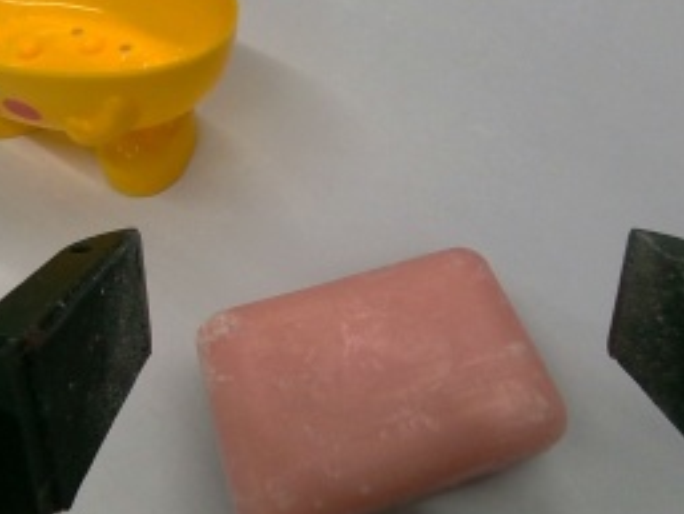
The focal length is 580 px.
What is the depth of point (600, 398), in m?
0.158
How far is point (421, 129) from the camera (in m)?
0.212
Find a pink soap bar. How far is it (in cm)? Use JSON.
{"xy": [381, 390], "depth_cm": 12.9}
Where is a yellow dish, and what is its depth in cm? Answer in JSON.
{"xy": [65, 19], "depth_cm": 20.3}
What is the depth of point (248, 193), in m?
0.194
